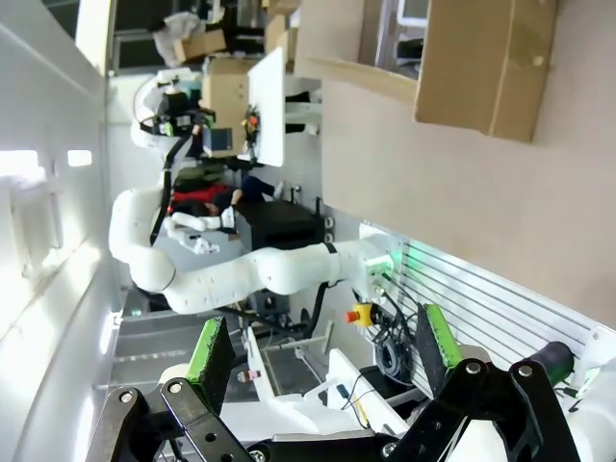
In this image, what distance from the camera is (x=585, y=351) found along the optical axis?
17.11 inches

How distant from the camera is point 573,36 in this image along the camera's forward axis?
0.30 m

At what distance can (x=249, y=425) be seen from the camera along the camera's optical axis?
100.6cm

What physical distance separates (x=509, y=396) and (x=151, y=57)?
6.47 meters

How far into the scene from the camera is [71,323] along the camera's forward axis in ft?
9.33

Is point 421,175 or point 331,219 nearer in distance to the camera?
point 421,175

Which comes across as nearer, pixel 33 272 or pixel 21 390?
pixel 21 390

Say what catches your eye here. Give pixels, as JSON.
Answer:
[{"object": "box", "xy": [486, 63]}]

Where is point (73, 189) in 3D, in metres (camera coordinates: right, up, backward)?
(-2.666, 0.555, -3.335)

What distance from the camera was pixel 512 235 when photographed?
0.47m

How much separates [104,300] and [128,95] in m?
3.35

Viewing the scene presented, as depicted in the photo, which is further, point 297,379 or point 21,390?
point 297,379

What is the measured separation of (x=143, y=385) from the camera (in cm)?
352.0

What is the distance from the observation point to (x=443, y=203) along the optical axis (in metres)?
0.60

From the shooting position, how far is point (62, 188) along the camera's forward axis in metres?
2.94

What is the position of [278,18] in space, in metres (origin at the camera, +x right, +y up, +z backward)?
(-0.249, 1.810, -2.503)

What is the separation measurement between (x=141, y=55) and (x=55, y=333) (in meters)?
4.77

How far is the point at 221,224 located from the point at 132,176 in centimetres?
295.3
